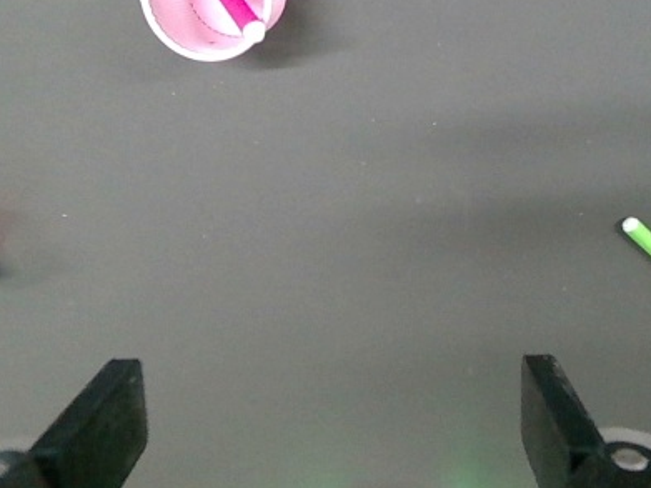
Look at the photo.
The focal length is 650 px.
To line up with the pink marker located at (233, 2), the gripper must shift left.
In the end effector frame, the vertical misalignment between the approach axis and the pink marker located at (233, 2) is 14.7 centimetres up.
